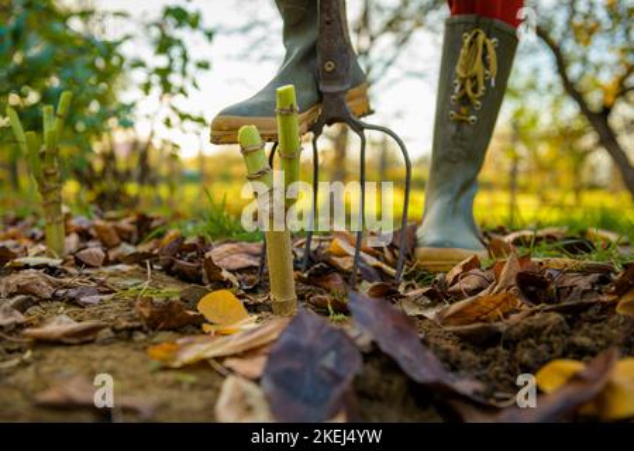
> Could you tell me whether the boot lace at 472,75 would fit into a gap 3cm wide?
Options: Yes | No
No
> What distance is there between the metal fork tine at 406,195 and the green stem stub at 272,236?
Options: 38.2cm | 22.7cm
22.7cm
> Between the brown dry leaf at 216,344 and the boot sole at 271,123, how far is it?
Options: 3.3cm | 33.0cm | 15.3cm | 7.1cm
33.0cm
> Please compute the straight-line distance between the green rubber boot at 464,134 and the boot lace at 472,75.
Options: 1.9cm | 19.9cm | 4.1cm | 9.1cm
9.1cm
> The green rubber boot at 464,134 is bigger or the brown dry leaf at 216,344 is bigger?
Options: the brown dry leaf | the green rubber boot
the green rubber boot
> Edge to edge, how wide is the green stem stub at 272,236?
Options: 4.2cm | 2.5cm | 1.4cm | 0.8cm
2.5cm
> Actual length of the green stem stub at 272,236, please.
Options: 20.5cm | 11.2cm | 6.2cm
20.5cm
